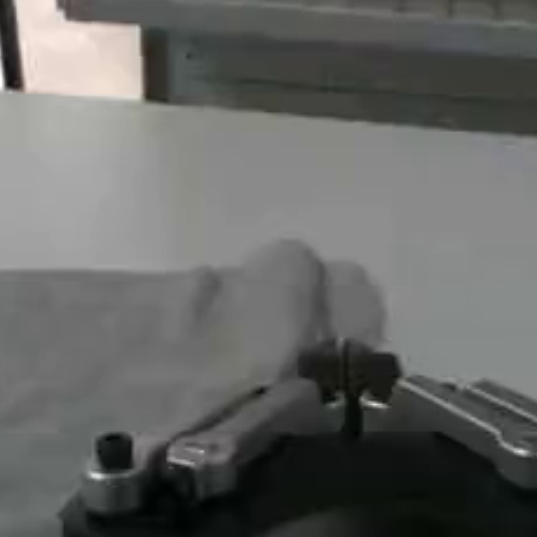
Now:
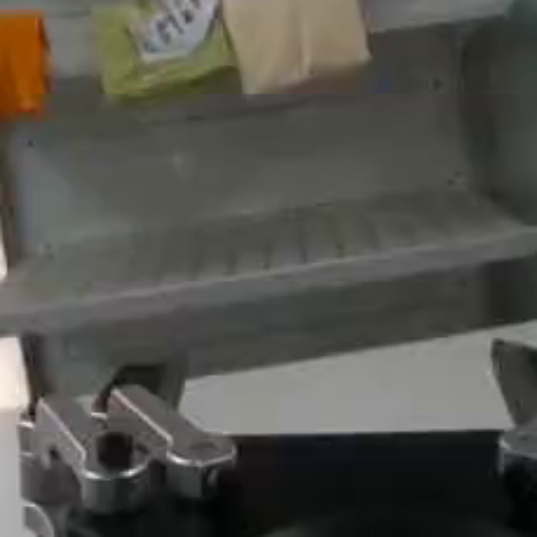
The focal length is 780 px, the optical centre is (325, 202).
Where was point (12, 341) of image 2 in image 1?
[132, 30]
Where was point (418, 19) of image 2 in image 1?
out of view
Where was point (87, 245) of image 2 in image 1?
out of view
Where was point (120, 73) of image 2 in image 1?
out of view
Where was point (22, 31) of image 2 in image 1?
out of view
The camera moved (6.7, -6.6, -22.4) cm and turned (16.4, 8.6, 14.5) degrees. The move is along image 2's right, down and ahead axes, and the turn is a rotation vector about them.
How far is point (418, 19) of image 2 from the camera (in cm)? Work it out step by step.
In image 1: out of view, so can't triangulate
Depth ~ 112.3 cm
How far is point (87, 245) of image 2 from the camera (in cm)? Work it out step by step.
In image 1: out of view, so can't triangulate
Depth ~ 146.9 cm
